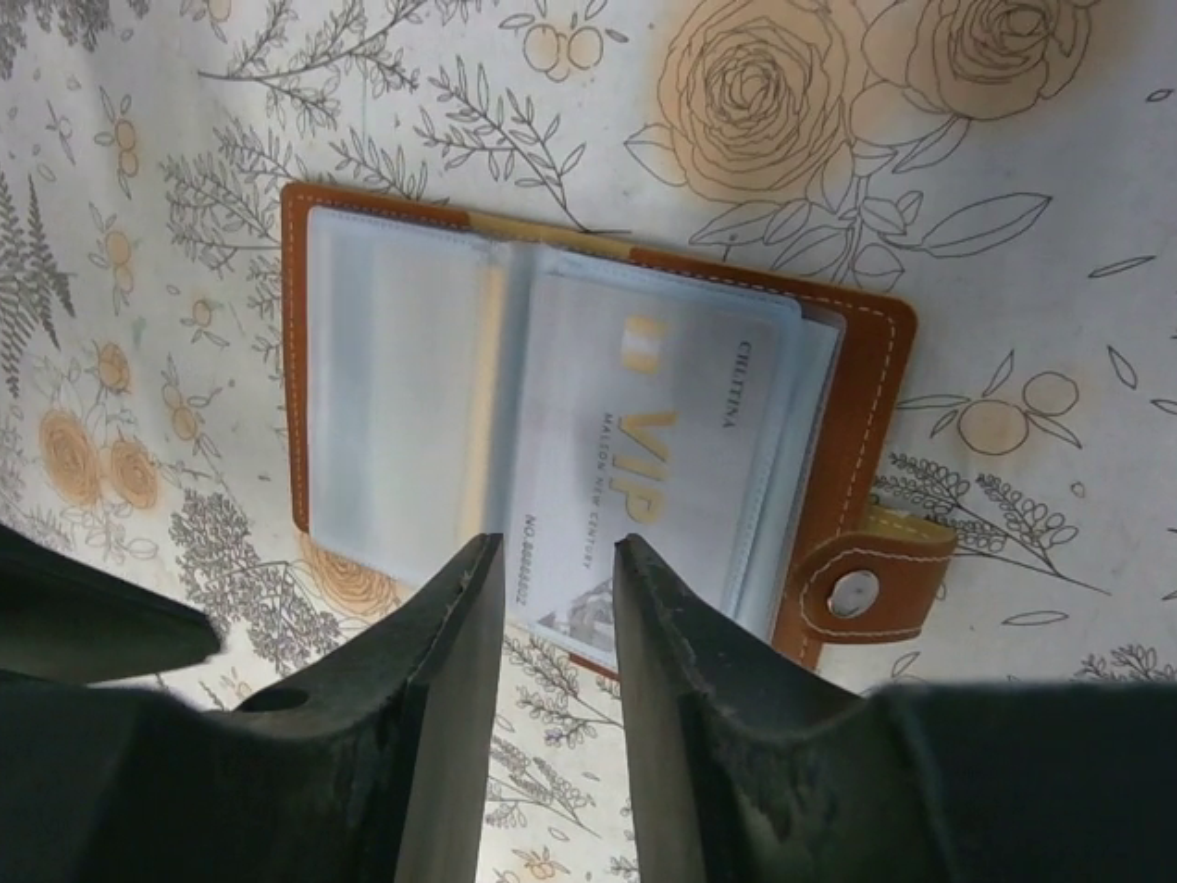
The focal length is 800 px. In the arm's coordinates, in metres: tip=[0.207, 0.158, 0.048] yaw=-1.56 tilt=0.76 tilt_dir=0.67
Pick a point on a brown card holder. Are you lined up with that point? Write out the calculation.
Brown card holder: at (872, 554)
Spot straight below the gripper: (634, 498)
Offset right in the picture ≈ 0.051 m
Offset up in the picture ≈ -0.001 m
Picture right, in the arm's axes = (cos(yaw), sin(yaw)) = (cos(-1.56), sin(-1.56)) = (0.011, -1.000)
Picture up, in the arm's axes = (-sin(yaw), cos(yaw)) = (1.000, 0.011)
Move = offset right × picture right + offset up × picture up = 0.051 × (0.011, -1.000) + (-0.001) × (1.000, 0.011) = (0.000, -0.051) m
Target = tip + move = (0.207, 0.158) + (0.000, -0.051) = (0.207, 0.107) m
Distance to move = √(0.000² + (-0.051)²) = 0.051 m
Lined up (within 0.02 m)? 0.051 ≥ 0.02, so no
